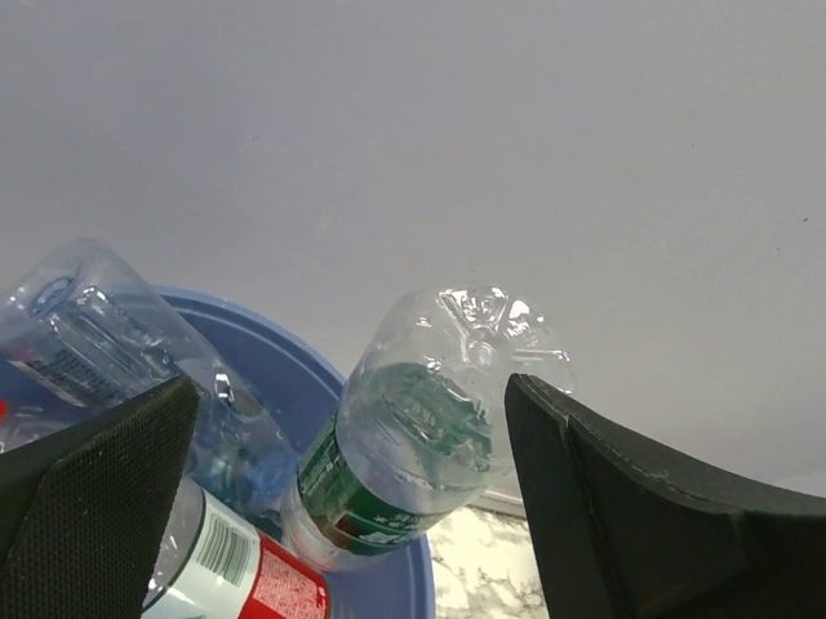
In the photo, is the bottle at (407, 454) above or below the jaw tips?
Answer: The bottle at (407, 454) appears below the jaw tips in the photo.
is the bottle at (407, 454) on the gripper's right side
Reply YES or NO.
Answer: YES.
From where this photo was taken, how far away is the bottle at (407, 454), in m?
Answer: The bottle at (407, 454) lies at roughly 0.179 m from the camera.
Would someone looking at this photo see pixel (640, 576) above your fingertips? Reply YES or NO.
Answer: NO.
